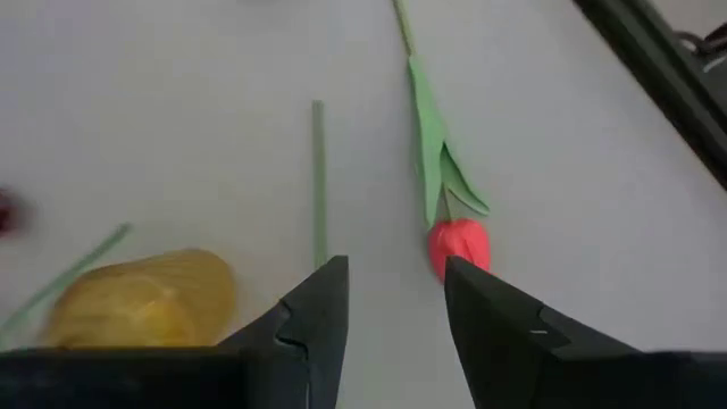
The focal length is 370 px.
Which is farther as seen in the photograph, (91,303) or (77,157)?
(77,157)

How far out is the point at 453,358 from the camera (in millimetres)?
241

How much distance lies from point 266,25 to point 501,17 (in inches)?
5.69

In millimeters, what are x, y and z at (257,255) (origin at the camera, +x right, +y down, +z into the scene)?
(-70, 31, 238)

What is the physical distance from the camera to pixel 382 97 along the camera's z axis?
228mm

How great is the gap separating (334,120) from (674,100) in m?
0.21

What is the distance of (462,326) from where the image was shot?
0.297 ft

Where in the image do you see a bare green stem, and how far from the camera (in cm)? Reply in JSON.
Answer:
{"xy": [318, 181], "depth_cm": 23.3}

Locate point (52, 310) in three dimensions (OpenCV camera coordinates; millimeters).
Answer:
(-142, 47, 165)

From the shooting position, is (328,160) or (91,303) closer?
(91,303)

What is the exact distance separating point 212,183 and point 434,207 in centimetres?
14.1

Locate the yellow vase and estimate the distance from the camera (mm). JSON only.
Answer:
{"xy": [143, 298], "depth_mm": 163}

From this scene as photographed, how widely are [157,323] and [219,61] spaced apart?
0.514ft

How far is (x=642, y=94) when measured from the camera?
226 millimetres

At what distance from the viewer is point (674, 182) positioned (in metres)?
0.23

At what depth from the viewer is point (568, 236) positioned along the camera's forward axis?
0.23 m

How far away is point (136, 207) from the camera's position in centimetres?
23.5

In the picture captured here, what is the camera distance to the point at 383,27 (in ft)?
0.74
